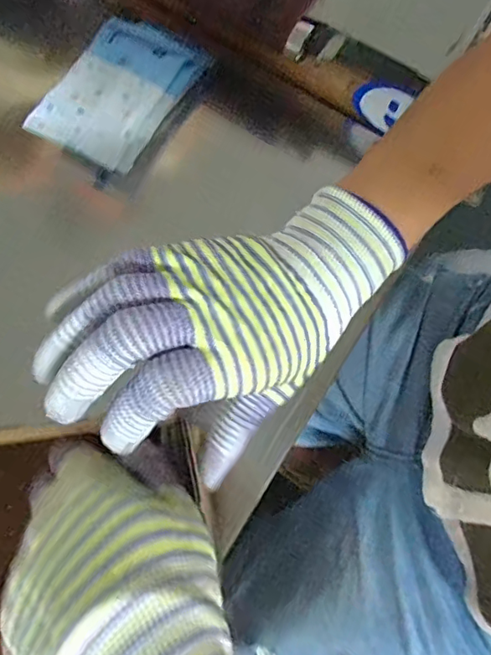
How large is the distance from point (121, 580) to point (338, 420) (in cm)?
37.7

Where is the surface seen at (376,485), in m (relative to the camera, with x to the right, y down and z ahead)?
(0.122, 0.143, 0.505)

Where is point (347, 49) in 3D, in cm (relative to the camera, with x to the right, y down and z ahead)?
(8.2, -22.3, 40.2)

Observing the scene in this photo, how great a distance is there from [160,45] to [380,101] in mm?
196

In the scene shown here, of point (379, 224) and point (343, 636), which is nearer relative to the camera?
point (379, 224)

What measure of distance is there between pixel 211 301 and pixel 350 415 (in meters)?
0.355

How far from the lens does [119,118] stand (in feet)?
1.378

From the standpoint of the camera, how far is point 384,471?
0.496 meters

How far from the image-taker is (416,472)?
0.467m

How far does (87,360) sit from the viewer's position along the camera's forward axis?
8.07 inches

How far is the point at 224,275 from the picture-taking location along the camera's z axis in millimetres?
227

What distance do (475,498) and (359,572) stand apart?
0.174 metres

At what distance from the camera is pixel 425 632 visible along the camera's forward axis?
1.522ft

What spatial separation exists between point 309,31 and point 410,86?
0.302 ft

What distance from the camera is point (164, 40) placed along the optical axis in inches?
17.36

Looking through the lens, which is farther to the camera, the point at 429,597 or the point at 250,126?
the point at 250,126

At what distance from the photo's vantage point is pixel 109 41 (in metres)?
0.428

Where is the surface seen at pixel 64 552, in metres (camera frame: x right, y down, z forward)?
(-0.067, 0.083, 0.209)

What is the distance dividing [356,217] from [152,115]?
24.6 cm

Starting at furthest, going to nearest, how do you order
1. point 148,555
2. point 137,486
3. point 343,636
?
point 343,636 > point 137,486 > point 148,555

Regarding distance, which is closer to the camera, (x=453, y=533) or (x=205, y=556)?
(x=205, y=556)

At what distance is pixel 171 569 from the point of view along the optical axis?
206mm

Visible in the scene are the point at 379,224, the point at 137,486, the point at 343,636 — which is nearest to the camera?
the point at 137,486
